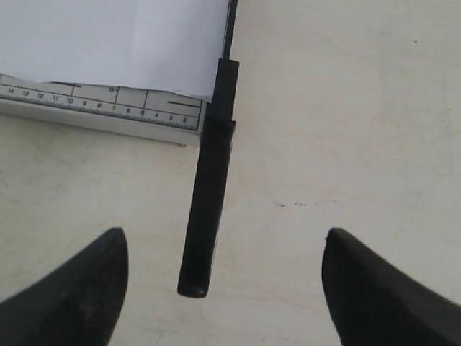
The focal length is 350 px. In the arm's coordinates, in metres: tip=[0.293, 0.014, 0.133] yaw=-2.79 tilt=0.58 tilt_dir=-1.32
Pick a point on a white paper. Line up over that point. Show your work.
White paper: at (154, 45)
Spot straight below the gripper: (214, 248)
Gap right in the picture ≈ -0.046 m
Gap up in the picture ≈ 0.145 m
Picture right, in the arm's axes = (cos(yaw), sin(yaw)) = (cos(-2.79), sin(-2.79)) = (-0.939, -0.344)
Picture up, in the arm's axes = (-sin(yaw), cos(yaw)) = (0.344, -0.939)
Move = gap right × picture right + gap up × picture up = -0.046 × (-0.939, -0.344) + 0.145 × (0.344, -0.939) = (0.093, -0.120) m
Target = tip + move = (0.293, 0.014) + (0.093, -0.120) = (0.386, -0.106) m
Length of the move = √(0.093² + (-0.120)²) = 0.152 m
Lined up already (within 0.02 m)? 0.152 ≥ 0.02, so no
